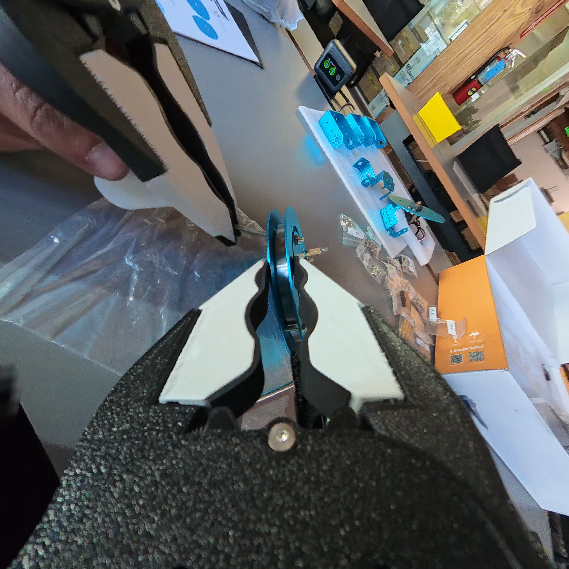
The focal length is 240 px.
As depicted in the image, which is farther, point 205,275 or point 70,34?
point 205,275

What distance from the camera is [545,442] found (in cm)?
32.1

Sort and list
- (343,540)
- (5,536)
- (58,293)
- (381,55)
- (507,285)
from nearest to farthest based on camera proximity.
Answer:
(343,540) < (5,536) < (58,293) < (507,285) < (381,55)

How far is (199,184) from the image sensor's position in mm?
126

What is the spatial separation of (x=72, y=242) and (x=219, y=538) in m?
0.182

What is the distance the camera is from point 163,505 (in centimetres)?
4.2

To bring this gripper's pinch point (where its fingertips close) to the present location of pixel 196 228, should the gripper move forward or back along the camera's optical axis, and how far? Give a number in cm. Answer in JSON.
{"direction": "forward", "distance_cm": 5.7}

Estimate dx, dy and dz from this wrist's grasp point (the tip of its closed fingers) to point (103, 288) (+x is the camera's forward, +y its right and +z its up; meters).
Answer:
(0.001, -0.115, -0.018)

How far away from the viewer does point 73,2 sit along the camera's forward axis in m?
0.080

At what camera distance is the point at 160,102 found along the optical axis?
11.9 centimetres

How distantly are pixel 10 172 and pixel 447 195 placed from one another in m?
1.482

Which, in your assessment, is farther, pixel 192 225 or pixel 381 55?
pixel 381 55

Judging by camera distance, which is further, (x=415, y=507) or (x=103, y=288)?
(x=103, y=288)

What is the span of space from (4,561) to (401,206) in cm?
56.3

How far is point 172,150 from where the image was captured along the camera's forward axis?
4.42 inches

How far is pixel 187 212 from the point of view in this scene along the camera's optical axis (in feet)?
0.428

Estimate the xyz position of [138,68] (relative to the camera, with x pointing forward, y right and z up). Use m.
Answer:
(0.115, -0.070, 0.104)

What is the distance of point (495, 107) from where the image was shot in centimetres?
388.1

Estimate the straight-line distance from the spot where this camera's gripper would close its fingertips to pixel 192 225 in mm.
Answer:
104

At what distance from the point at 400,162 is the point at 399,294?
1.103 m

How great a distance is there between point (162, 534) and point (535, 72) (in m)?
6.144

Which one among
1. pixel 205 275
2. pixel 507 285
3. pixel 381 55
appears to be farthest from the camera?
pixel 381 55

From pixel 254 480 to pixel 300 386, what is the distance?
3.8 centimetres

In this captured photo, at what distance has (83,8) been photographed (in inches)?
3.28

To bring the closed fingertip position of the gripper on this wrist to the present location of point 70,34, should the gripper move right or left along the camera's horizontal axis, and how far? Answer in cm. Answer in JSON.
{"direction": "left", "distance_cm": 7.0}

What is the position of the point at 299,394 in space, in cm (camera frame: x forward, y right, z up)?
(20.6, 1.3, -9.5)

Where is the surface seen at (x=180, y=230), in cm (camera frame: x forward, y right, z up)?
(20.0, -8.7, 4.5)
